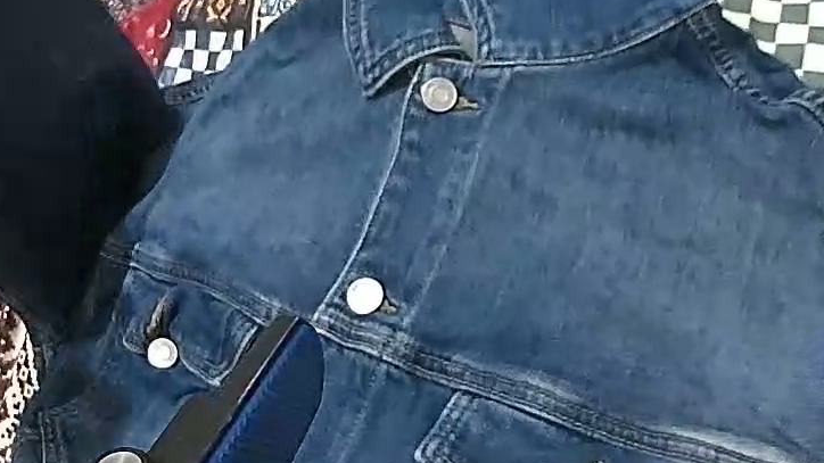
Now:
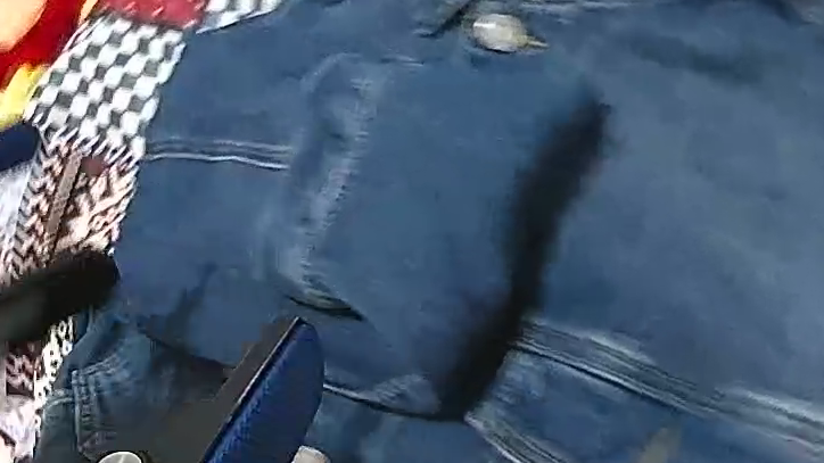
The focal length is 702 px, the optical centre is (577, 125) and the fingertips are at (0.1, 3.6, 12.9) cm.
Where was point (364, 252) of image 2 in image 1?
[315, 293]
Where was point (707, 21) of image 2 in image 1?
[632, 84]
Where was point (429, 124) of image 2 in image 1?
[372, 179]
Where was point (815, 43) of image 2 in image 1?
[734, 105]
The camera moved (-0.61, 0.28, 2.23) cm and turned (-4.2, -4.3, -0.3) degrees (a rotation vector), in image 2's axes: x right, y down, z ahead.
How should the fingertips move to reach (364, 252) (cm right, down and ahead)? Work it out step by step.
Same point in image 1: (315, 293)
Lens distortion: too large to triangulate
Depth ≈ 25.0 cm
Right of the camera ≈ -7.9 cm
Down from the camera ≈ 4.7 cm
Offset = (right, down, depth) - fingertips = (-7.9, 4.7, 25.0) - (0.1, 3.6, 12.9) = (-8.0, 1.1, 12.1) cm
Would the fingertips close on that exact spot? no
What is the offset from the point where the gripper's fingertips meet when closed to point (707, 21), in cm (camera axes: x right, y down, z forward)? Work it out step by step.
Same point in image 1: (632, 84)
Lens distortion: too large to triangulate
Depth ≈ 28.8 cm
Right of the camera ≈ 5.5 cm
Down from the camera ≈ -4.4 cm
Offset = (right, down, depth) - fingertips = (5.5, -4.4, 28.8) - (0.1, 3.6, 12.9) = (5.4, -8.0, 15.9) cm
Would the fingertips close on that exact spot? no
